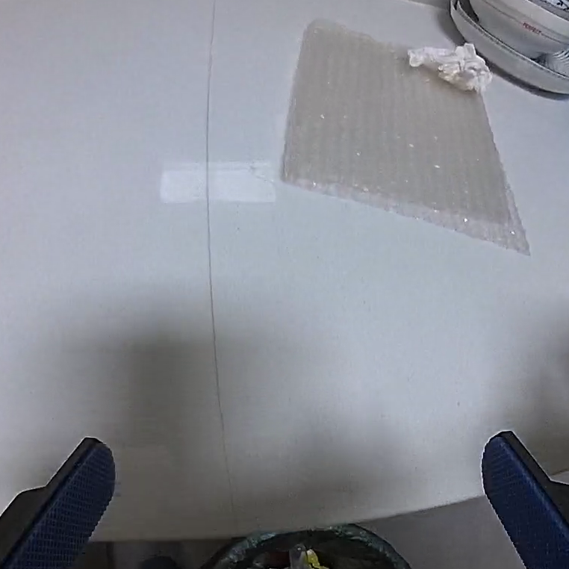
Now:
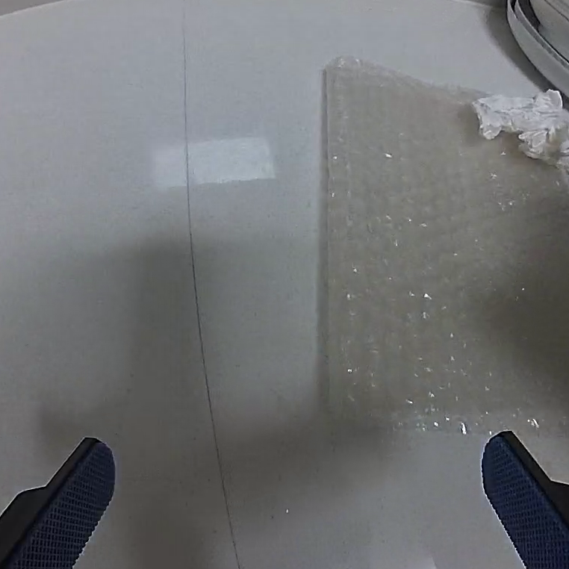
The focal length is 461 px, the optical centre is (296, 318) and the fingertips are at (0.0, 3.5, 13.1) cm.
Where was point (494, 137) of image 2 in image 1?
[418, 67]
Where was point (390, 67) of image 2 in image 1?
[351, 27]
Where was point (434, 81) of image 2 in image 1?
[384, 40]
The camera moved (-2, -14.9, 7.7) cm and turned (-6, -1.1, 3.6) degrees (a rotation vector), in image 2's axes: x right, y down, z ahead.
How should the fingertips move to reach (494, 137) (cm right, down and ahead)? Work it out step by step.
Same point in image 1: (418, 67)
Lens distortion: too large to triangulate
Depth ≈ 24.5 cm
Right of the camera ≈ 12.0 cm
Down from the camera ≈ -11.0 cm
Offset = (right, down, depth) − fingertips = (12.0, -11.0, 24.5) − (0.0, 3.5, 13.1) = (12.0, -14.5, 11.4) cm
Between the fingers? no
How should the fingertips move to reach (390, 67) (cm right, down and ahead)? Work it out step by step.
Same point in image 1: (351, 27)
Lens distortion: too large to triangulate
Depth ≈ 27.9 cm
Right of the camera ≈ 6.4 cm
Down from the camera ≈ -17.3 cm
Offset = (right, down, depth) − fingertips = (6.4, -17.3, 27.9) − (0.0, 3.5, 13.1) = (6.4, -20.8, 14.8) cm
Between the fingers? no
